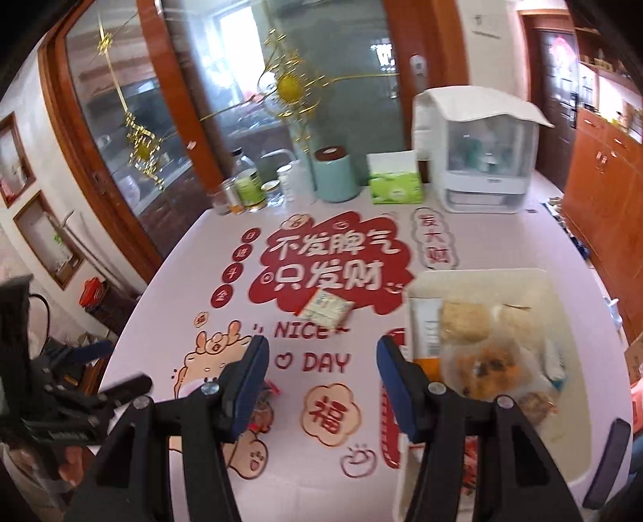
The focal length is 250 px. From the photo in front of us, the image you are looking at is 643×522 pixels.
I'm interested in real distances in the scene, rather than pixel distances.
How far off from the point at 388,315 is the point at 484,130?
437 mm

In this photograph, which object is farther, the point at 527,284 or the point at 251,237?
the point at 251,237

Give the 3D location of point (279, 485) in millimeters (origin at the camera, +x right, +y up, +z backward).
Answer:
(-56, -272, -229)

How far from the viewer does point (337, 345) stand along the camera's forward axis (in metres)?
0.363

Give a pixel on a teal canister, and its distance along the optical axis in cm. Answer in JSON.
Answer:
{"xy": [336, 173], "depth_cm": 57.9}

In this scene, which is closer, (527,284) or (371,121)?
(527,284)

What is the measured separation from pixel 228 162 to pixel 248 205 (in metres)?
0.180

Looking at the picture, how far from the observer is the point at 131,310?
1305 millimetres

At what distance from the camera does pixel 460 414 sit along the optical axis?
60 millimetres

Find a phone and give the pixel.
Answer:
[611, 462]

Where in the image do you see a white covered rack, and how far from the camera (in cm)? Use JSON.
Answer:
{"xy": [482, 161], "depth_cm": 40.9}

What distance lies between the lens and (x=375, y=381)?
1.023 feet

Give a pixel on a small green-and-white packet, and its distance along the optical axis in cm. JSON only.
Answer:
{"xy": [328, 307], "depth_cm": 39.7}

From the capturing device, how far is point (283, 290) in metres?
0.465

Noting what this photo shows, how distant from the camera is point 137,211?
45.71 inches

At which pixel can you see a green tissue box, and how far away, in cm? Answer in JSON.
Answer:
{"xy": [396, 185], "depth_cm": 54.9}

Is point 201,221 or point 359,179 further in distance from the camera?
point 201,221

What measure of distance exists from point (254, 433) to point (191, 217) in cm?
177.5

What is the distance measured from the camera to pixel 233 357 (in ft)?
1.251

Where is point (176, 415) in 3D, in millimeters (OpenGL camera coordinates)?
(-51, -49, -64)

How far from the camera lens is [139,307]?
52.9 cm

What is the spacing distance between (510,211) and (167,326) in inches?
34.19

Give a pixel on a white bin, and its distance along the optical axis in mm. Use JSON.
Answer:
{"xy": [478, 277], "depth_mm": 296}
